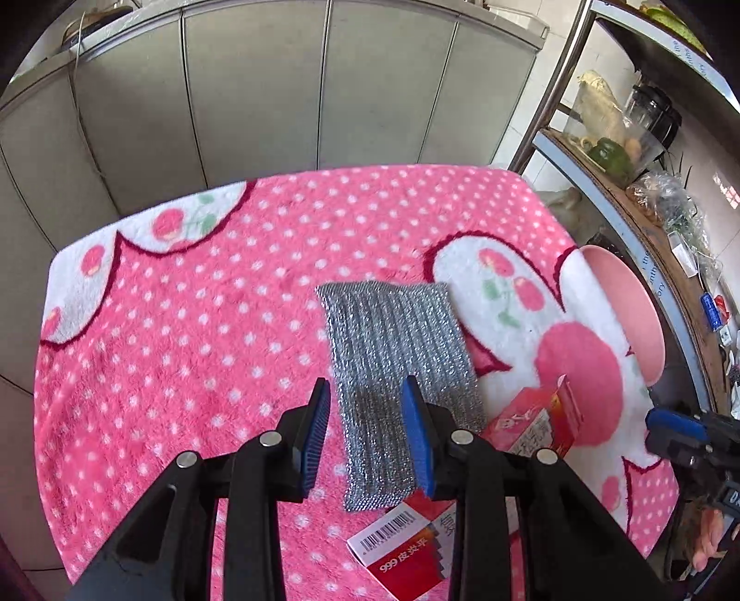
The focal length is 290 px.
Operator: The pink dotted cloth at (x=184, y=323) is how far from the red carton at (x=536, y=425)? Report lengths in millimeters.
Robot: 209
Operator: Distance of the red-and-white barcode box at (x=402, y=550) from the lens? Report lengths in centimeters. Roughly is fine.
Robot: 9
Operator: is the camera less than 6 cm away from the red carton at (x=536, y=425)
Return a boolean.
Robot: false
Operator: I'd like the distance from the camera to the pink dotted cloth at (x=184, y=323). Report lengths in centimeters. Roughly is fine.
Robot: 15
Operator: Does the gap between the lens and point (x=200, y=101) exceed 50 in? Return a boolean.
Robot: false
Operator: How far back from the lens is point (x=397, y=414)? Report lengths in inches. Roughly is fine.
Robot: 6
